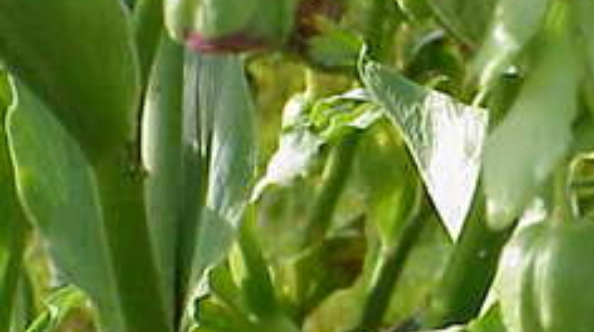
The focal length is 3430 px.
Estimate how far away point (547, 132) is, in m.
0.30
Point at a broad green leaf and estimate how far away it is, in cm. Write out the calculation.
Position in the image: (197, 162)
Opposite edges: (179, 310), (202, 56)
Span in the image = sqrt((202 - 179)^2 + (310 - 56)^2) = 255 px
True span ≈ 2.8 cm
Depth = focal length * true span / span in the image = 3430 * 2.8 / 255 = 37.7 cm
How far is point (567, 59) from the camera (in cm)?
30.9
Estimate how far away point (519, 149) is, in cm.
30.5
